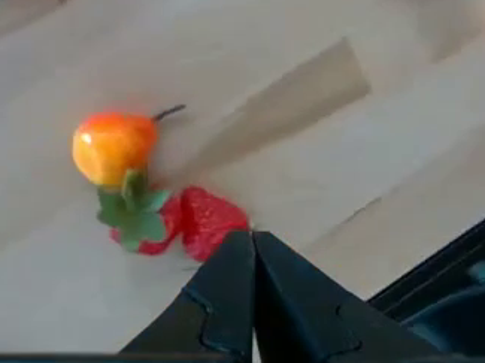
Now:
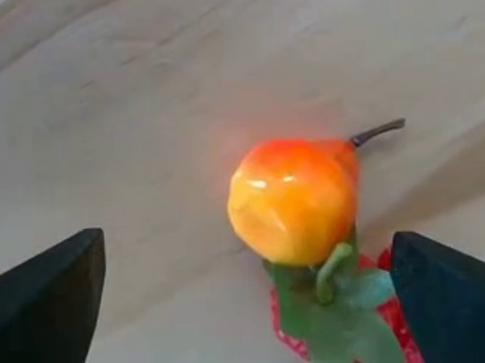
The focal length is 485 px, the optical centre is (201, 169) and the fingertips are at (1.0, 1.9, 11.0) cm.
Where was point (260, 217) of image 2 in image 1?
[87, 156]
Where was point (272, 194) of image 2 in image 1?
[93, 143]
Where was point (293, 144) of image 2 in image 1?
[110, 116]
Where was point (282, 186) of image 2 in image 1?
[98, 138]
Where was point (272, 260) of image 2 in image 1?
[97, 184]
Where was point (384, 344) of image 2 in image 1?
[162, 232]
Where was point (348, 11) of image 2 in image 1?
[146, 40]
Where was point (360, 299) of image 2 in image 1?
[150, 207]
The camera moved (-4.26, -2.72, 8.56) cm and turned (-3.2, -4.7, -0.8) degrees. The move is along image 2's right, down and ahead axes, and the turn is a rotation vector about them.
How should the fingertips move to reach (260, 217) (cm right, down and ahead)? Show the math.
Same point in image 1: (87, 156)
Lens distortion: small
With the camera's turn undone = (87, 156) rotated by (3.2, 4.7, 0.8) degrees = (128, 128)
Disparity in x = 128 - 260 = -132 px
Pixels from centre = 128 - 201 = -73 px
Depth = (focal length * move right - pixels from centre * move ahead) / disparity = (485 * (-4.26) - (-73) * 8.56) / (-132) = (-2066.1 - (-624.88)) / (-132) = -1441.22 / (-132) = 10.9 cm
Right of the camera = (x - centre x) * depth / focal length = (260 - 201) * 10.9 / 485 = 1.3 cm
Down from the camera = (y - centre y) * depth / focal length = (217 - 169) * 10.9 / 485 = 1.1 cm
Offset = (right, down, depth) - fingertips = (1.3, 1.1, 10.9) - (1.0, 1.9, 11.0) = (0.3, -0.8, -0.1) cm
Would closing now pinch that exact spot? yes
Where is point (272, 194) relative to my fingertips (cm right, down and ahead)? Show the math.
Same point in image 1: (93, 143)
Lens distortion: small
With the camera's turn undone = (93, 143) rotated by (3.2, 4.7, 0.8) degrees = (134, 115)
Disparity in x = 134 - 272 = -138 px
Pixels from centre = 134 - 201 = -67 px
Depth = (focal length * move right - pixels from centre * move ahead) / disparity = (485 * (-4.26) - (-67) * 8.56) / (-138) = (-2066.1 - (-573.52)) / (-138) = -1492.58 / (-138) = 10.8 cm
Right of the camera = (x - centre x) * depth / focal length = (272 - 201) * 10.8 / 485 = 1.6 cm
Down from the camera = (y - centre y) * depth / focal length = (194 - 169) * 10.8 / 485 = 0.6 cm
Offset = (right, down, depth) - fingertips = (1.6, 0.6, 10.8) - (1.0, 1.9, 11.0) = (0.6, -1.3, -0.2) cm
Would closing now pinch that exact spot? maybe
